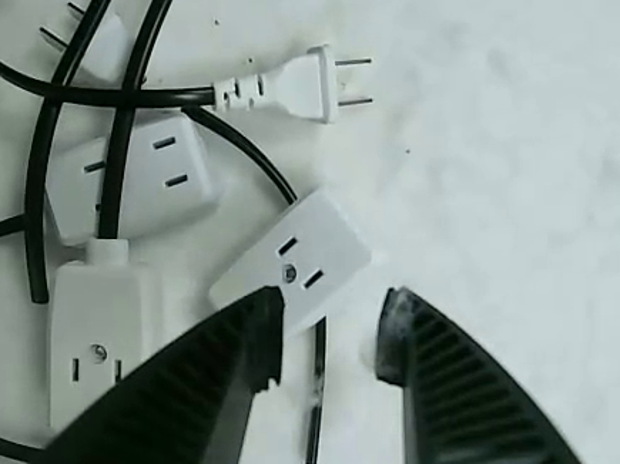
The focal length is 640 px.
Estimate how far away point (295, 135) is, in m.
0.20
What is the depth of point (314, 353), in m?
0.20
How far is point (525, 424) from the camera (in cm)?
9.5
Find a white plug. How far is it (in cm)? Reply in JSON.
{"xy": [284, 88], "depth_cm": 18.8}
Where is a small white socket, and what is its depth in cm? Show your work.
Position in the image: (290, 255)
Endpoints: (261, 239), (331, 311)
Apparent span = √((331 − 261)² + (311 − 239)²) = 100 px
True span ≈ 2.8 cm
Distance = focal length × true span ÷ apparent span = 640 × 2.8 ÷ 100 = 17.9 cm
